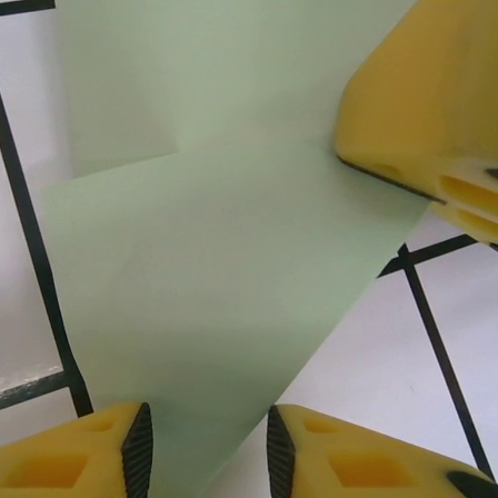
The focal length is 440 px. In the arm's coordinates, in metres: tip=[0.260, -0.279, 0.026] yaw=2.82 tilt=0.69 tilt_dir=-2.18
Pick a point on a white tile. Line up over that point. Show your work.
White tile: pixel (496, 308)
Going straight down, the gripper lands at: (193, 413)
Gap right in the picture ≈ 0.095 m
Gap up in the picture ≈ 0.028 m
Picture right, in the arm's axes = (cos(yaw), sin(yaw)) = (cos(2.82), sin(2.82)) = (-0.949, 0.316)
Picture up, in the arm's axes = (-sin(yaw), cos(yaw)) = (-0.316, -0.949)
Move = gap right * picture right + gap up * picture up = 0.095 * (-0.949, 0.316) + 0.028 * (-0.316, -0.949) = (-0.099, 0.003) m
New position = tip + move = (0.260, -0.279) + (-0.099, 0.003) = (0.161, -0.276) m
Length of the move = sqrt((-0.099)^2 + 0.003^2) = 0.099 m
Lined up before moving (within 0.02 m)? 0.099 >= 0.02, so no
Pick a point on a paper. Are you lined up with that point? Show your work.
Paper: pixel (209, 260)
Going straight down, the gripper lands at: (193, 413)
Gap right in the picture ≈ 0.003 m
Gap up in the picture ≈ 0.039 m
Picture right, in the arm's axes = (cos(yaw), sin(yaw)) = (cos(2.82), sin(2.82)) = (-0.949, 0.316)
Picture up, in the arm's axes = (-sin(yaw), cos(yaw)) = (-0.316, -0.949)
Move = gap right * picture right + gap up * picture up = 0.003 * (-0.949, 0.316) + 0.039 * (-0.316, -0.949) = (-0.015, -0.036) m
New position = tip + move = (0.260, -0.279) + (-0.015, -0.036) = (0.245, -0.315) m
Length of the move = sqrt((-0.015)^2 + (-0.036)^2) = 0.039 m
Lined up (within 0.02 m)? 0.039 >= 0.02, so no
